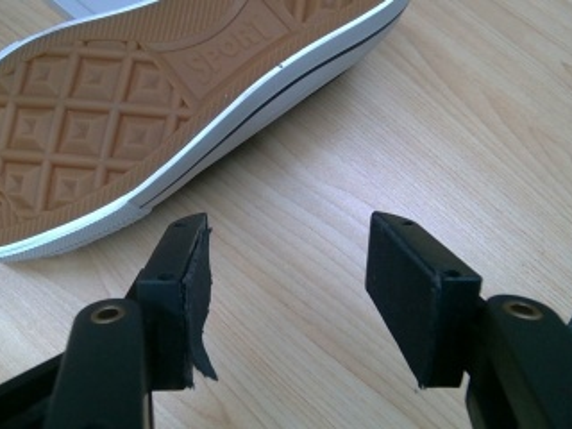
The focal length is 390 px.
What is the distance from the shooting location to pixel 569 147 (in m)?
0.245

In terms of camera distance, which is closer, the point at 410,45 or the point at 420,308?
the point at 420,308

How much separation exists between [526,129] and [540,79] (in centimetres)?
3.9

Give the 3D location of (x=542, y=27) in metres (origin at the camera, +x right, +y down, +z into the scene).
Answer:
(0.169, -0.123, 0.269)

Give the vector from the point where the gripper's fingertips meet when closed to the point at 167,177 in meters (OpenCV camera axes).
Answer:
(-0.049, -0.021, 0.042)

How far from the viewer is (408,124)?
0.237 m

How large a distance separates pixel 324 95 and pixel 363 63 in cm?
3.5

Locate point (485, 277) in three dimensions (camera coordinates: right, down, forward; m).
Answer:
(0.106, 0.034, 0.216)

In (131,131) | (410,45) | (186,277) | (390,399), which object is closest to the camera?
(186,277)

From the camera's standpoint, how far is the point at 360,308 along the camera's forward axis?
203 millimetres

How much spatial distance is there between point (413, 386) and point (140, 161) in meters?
0.166

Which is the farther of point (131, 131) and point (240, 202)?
point (240, 202)

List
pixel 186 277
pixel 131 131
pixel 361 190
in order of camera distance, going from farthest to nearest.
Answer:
1. pixel 361 190
2. pixel 131 131
3. pixel 186 277

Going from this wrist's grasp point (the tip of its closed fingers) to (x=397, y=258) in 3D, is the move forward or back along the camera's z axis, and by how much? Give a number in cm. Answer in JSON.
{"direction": "back", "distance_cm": 2.3}

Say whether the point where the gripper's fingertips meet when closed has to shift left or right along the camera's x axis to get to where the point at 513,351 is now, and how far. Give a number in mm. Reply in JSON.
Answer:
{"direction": "right", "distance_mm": 34}

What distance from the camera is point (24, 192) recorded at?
153mm

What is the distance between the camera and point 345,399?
0.189m

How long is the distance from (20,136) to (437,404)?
0.228 m

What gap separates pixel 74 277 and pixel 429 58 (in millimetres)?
245

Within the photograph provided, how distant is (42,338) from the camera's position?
0.178 meters

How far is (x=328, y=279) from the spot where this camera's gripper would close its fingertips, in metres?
0.098

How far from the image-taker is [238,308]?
0.195 meters

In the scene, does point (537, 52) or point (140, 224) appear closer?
point (140, 224)

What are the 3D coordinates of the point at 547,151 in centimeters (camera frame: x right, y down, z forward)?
(15.5, -3.8, 24.2)

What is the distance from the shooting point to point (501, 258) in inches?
8.66

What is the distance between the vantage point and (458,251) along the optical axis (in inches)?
8.59
